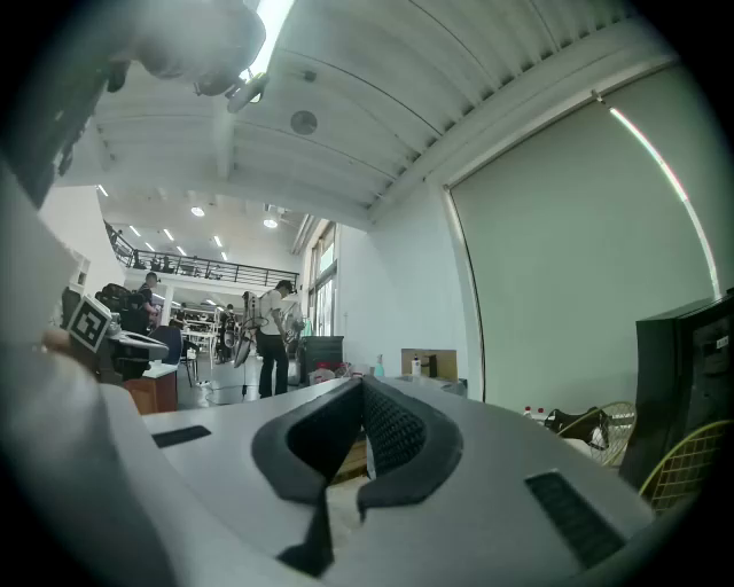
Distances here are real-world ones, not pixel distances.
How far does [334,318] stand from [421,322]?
2670 millimetres

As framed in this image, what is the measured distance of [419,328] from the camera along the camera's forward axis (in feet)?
4.96

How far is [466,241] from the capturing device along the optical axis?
1.39m

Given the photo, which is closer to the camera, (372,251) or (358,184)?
(358,184)

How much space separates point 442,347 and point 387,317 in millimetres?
771

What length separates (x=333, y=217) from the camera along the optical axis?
7.183ft

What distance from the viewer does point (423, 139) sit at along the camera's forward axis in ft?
4.46

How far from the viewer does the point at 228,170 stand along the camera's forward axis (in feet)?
4.41

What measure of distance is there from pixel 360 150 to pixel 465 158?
1.02 m

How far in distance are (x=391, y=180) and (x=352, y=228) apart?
1295mm

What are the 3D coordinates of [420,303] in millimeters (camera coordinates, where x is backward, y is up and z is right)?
(-1550, -149, 521)

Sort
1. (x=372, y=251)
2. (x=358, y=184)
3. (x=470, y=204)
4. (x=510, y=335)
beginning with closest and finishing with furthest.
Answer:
1. (x=510, y=335)
2. (x=470, y=204)
3. (x=358, y=184)
4. (x=372, y=251)

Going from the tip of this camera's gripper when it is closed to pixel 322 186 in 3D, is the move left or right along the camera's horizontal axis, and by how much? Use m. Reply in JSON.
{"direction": "left", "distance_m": 0.504}

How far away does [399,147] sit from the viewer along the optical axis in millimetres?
1463

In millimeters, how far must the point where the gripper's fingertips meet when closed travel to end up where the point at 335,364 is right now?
2184

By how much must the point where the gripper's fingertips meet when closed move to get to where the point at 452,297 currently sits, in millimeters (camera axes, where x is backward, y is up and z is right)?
(-1143, -27, 690)

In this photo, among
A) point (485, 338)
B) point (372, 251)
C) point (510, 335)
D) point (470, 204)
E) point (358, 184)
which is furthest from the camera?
point (372, 251)

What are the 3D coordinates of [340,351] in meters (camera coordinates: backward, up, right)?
(-2.156, -0.835, -0.309)

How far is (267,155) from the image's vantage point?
1414 millimetres

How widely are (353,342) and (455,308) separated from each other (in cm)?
171.2

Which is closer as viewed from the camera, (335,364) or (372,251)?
(335,364)

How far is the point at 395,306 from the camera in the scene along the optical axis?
1.85 metres

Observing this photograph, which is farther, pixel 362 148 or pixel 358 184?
pixel 358 184

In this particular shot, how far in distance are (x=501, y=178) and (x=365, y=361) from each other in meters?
2.50

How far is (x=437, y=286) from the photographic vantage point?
4.628ft

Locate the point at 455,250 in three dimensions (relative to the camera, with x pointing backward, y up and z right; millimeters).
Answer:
(-1300, 299, 750)

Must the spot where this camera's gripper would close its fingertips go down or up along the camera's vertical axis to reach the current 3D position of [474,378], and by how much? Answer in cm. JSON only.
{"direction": "down", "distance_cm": 61.8}
